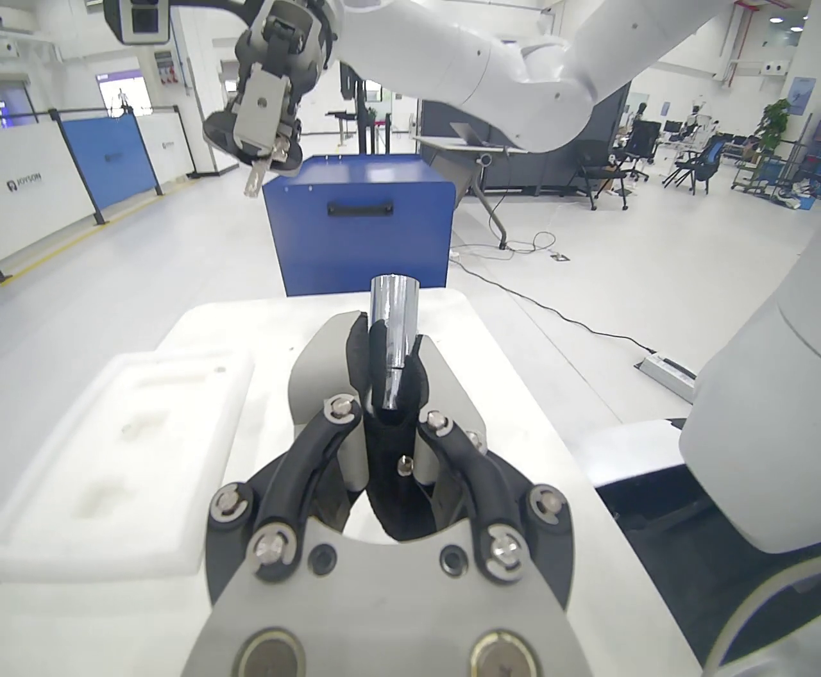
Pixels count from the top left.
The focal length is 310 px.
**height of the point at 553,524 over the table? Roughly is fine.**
25 cm

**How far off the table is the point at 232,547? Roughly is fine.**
24 cm

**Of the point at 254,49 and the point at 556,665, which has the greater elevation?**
the point at 254,49

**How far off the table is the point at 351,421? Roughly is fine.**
25 cm

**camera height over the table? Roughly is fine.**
32 cm

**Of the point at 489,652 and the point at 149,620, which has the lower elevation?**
the point at 149,620

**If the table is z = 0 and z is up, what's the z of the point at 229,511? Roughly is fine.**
24 cm

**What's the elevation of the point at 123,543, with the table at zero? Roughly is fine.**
4 cm

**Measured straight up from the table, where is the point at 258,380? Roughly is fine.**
0 cm

